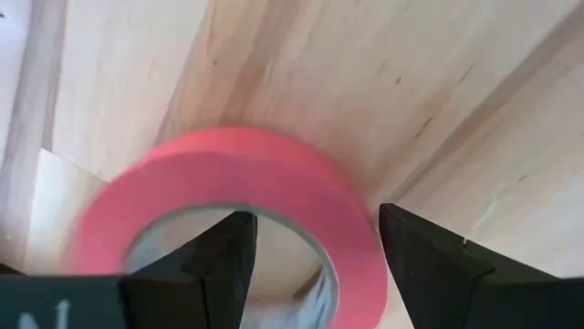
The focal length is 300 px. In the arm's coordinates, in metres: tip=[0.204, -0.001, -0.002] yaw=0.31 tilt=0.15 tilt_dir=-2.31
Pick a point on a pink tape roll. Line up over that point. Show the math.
Pink tape roll: at (235, 165)
Where the gripper would land: (321, 219)
Offset right in the picture ≈ -0.027 m
Offset up in the picture ≈ 0.026 m
Picture right, in the arm's axes = (cos(yaw), sin(yaw)) = (cos(0.31), sin(0.31)) = (0.952, 0.305)
Picture up, in the arm's axes = (-sin(yaw), cos(yaw)) = (-0.305, 0.952)
Move = offset right × picture right + offset up × picture up = -0.027 × (0.952, 0.305) + 0.026 × (-0.305, 0.952) = (-0.034, 0.017) m
Target = tip + move = (0.204, -0.001) + (-0.034, 0.017) = (0.170, 0.016) m
Distance to move = √((-0.034)² + 0.017²) = 0.038 m
Lined up already (within 0.02 m)? 0.038 ≥ 0.02, so no
